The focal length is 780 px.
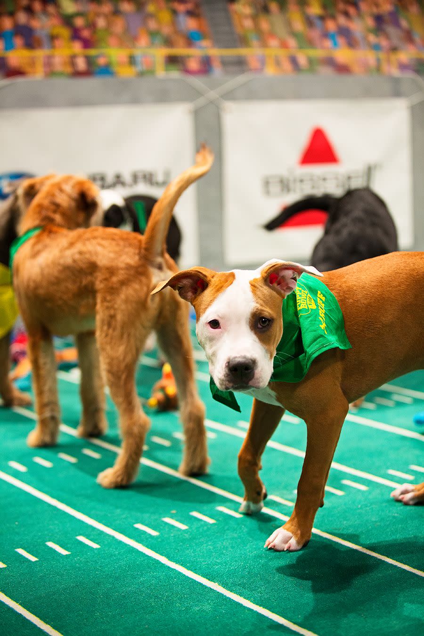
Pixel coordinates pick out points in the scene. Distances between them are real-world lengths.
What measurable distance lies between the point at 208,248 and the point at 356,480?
4.26m

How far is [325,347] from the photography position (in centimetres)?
260

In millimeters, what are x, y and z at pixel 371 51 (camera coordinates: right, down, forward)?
(2279, -3804, 11141)

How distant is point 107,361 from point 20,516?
2.59ft

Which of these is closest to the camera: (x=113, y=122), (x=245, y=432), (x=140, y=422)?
(x=140, y=422)

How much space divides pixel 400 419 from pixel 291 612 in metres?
2.33

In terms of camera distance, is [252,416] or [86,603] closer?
[86,603]

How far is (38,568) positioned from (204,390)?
263 centimetres

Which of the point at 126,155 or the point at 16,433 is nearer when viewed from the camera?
the point at 16,433

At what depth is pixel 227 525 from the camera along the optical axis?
10.3 feet

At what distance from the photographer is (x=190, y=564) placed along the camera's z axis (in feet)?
9.20

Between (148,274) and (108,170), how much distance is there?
3.81 meters

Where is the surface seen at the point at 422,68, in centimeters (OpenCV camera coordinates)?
(239, -283, 884)

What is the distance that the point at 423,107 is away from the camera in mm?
8250

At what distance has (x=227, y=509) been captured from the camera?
10.9 ft

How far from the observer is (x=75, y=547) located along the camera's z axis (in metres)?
3.02

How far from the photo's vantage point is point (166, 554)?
2908 millimetres

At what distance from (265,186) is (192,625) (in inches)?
228

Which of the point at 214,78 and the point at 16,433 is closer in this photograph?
the point at 16,433

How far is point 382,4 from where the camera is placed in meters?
12.4

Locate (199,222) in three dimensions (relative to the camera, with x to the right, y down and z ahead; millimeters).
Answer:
(-115, -921, 7508)

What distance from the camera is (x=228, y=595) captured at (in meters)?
2.54

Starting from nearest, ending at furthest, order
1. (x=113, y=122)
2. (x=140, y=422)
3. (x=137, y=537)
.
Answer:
(x=137, y=537)
(x=140, y=422)
(x=113, y=122)
